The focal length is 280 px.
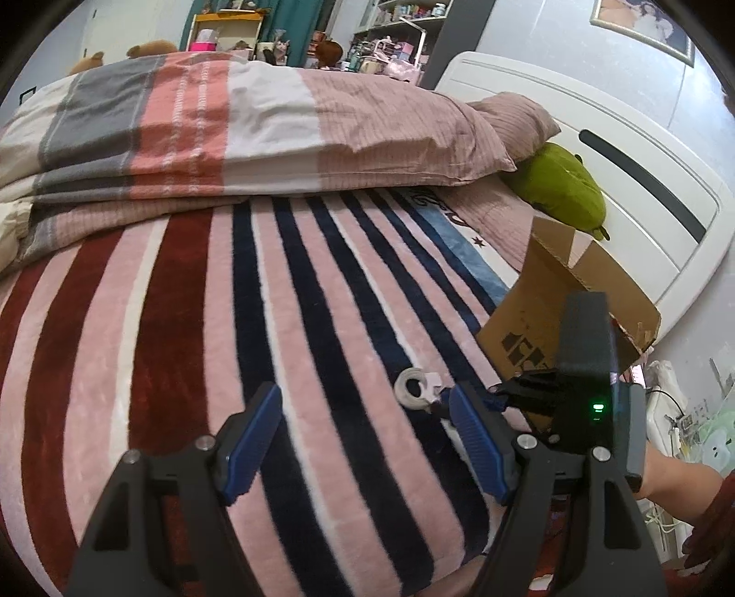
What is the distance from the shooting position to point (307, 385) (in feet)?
0.78

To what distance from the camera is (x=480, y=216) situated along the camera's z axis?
1.865 feet

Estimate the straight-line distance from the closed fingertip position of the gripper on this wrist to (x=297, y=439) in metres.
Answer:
0.11

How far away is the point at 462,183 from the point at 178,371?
60.9 cm

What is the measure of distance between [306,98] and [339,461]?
1.776ft

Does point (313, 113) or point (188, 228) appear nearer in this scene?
point (188, 228)

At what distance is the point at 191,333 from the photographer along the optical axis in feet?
0.76

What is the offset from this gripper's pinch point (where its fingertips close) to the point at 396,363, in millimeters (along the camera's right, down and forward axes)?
(31, 19, 155)

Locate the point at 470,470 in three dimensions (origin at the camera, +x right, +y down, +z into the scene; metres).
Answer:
(0.095, 0.146, 0.216)

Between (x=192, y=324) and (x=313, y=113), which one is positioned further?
(x=313, y=113)

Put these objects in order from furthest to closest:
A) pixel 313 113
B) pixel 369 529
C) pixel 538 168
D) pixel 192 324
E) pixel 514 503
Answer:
pixel 538 168, pixel 313 113, pixel 192 324, pixel 369 529, pixel 514 503

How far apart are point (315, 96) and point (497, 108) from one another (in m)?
0.44

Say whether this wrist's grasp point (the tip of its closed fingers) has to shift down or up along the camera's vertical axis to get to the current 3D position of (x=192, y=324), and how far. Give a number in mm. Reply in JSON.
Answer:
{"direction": "up", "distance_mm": 21}

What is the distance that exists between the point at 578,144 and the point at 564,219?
34.3 centimetres

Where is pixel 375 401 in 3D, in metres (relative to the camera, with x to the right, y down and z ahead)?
(0.008, 0.082, 0.248)

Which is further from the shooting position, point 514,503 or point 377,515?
point 377,515

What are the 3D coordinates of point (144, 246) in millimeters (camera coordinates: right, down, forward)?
(-300, -87, 286)

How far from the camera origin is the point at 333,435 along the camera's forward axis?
8.40 inches

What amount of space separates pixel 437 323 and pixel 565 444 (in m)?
0.24

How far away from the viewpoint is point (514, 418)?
269 millimetres

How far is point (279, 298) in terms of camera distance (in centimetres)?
29.9

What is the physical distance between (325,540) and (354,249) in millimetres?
362

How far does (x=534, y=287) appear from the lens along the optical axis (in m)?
0.25

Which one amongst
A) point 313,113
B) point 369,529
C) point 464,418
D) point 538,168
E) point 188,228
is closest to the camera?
point 464,418

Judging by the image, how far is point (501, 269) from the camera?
1.633 ft

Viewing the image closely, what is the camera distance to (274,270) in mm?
330

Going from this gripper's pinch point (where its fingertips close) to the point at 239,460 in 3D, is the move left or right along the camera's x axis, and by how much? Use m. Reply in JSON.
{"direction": "left", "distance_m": 0.038}
